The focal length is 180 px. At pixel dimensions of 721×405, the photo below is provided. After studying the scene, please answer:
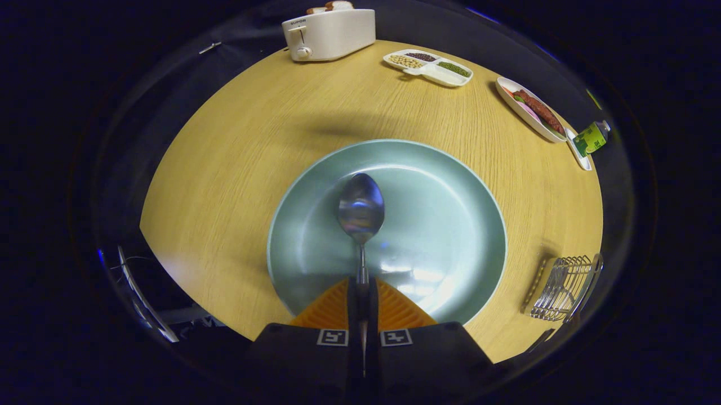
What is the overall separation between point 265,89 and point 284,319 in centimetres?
40.6

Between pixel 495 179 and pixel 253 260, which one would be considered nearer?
pixel 253 260

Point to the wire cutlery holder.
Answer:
(563, 286)

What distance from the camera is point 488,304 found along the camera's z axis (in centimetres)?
14.0

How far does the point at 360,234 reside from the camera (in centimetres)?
14.6

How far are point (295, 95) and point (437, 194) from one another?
0.853 feet

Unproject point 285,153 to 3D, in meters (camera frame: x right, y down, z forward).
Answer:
(-0.092, -0.074, 0.188)

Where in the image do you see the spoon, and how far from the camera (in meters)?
(361, 208), 0.145 meters

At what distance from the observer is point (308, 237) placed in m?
0.155

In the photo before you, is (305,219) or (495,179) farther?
(495,179)

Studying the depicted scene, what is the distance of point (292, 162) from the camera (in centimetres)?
18.5

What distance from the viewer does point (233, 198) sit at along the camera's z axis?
17.5 cm

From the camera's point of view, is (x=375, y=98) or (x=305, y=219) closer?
(x=305, y=219)

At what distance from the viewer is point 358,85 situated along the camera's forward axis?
21.8cm

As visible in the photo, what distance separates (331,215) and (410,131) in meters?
0.141

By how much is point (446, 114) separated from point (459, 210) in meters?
0.157

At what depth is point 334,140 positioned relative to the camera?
7.50 inches

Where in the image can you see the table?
[236, 169]

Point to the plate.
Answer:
[450, 225]

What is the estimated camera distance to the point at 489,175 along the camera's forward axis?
17.9cm

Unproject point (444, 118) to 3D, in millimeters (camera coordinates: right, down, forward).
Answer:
(104, -139, 199)
